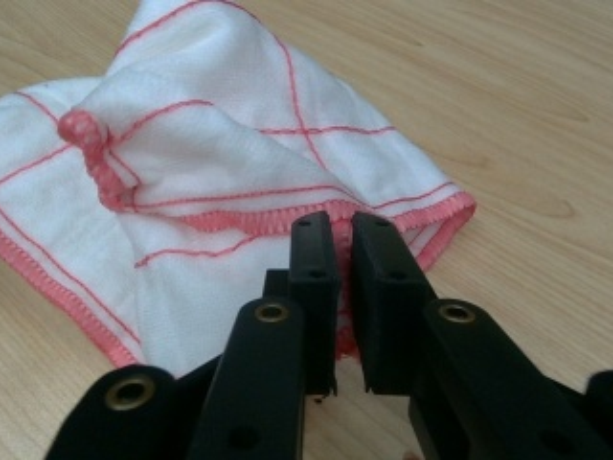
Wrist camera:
[INFO] depth order point (286, 229) vs point (248, 43) - farther: point (248, 43)
[INFO] depth order point (104, 355) vs point (468, 60) - farther: point (468, 60)
[INFO] depth order point (102, 363) vs point (414, 119) - farther: point (414, 119)
[INFO] camera-to-point (100, 261) distance: 5.6 in
